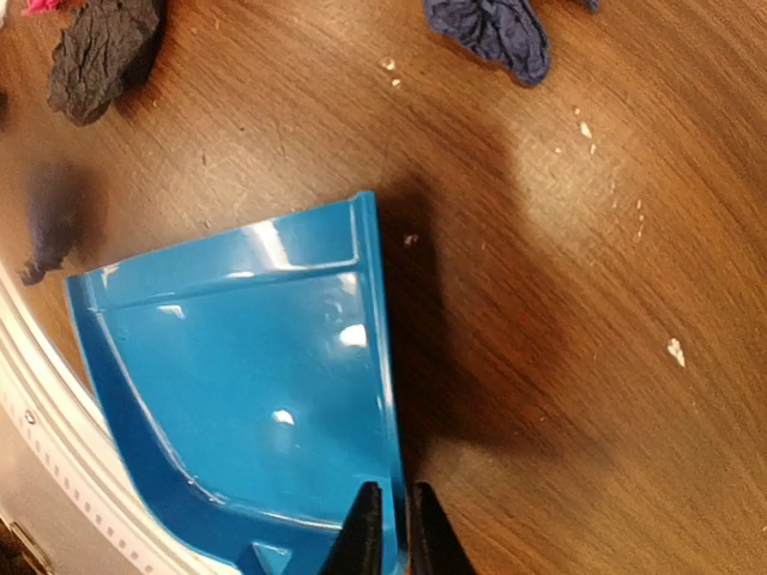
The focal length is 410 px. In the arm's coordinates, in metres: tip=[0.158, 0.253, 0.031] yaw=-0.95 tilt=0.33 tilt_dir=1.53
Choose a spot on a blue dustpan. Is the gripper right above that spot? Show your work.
Blue dustpan: pixel (253, 373)
Going straight down, the gripper lands at: (415, 455)
Offset right in the picture ≈ -0.045 m
Offset up in the picture ≈ 0.025 m
Picture right, in the arm's axes = (cos(yaw), sin(yaw)) = (cos(-0.95), sin(-0.95)) = (0.582, -0.813)
Picture up, in the arm's axes = (-sin(yaw), cos(yaw)) = (0.813, 0.582)
Move = offset right × picture right + offset up × picture up = -0.045 × (0.582, -0.813) + 0.025 × (0.813, 0.582) = (-0.006, 0.051) m
New position = tip + move = (0.158, 0.253) + (-0.006, 0.051) = (0.152, 0.304) m
Length of the move = √((-0.006)² + 0.051²) = 0.051 m
Lined up (within 0.02 m)? 0.051 ≥ 0.02, so no
